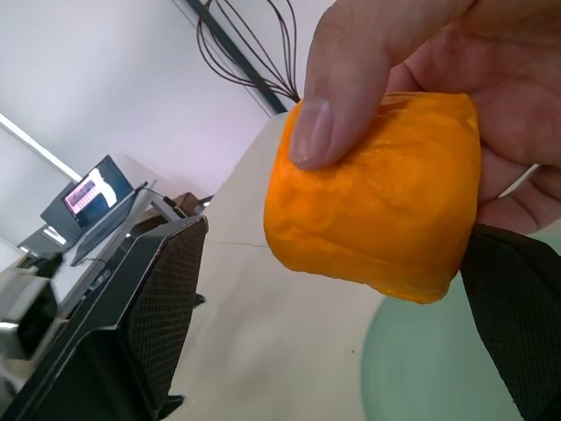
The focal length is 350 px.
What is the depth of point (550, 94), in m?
0.09
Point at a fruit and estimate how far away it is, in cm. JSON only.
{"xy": [378, 198], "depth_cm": 8.3}
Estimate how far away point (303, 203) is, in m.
0.09
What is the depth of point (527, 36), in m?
0.09
